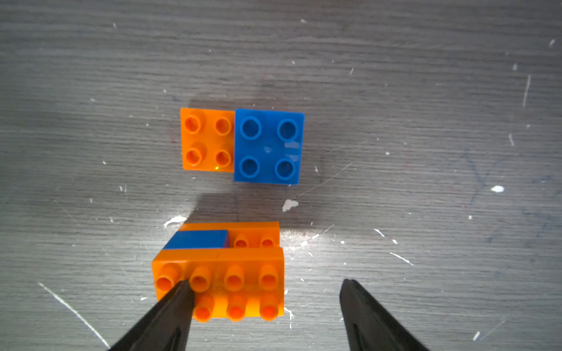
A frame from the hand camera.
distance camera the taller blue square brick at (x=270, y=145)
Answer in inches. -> about 3.5 inches
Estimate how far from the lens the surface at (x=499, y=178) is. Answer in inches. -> about 4.9 inches
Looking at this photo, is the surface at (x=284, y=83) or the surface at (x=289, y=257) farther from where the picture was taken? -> the surface at (x=289, y=257)
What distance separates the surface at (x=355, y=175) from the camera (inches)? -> about 4.8 inches
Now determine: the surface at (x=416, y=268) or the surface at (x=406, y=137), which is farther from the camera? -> the surface at (x=416, y=268)
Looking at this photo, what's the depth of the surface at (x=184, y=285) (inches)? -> about 3.5 inches
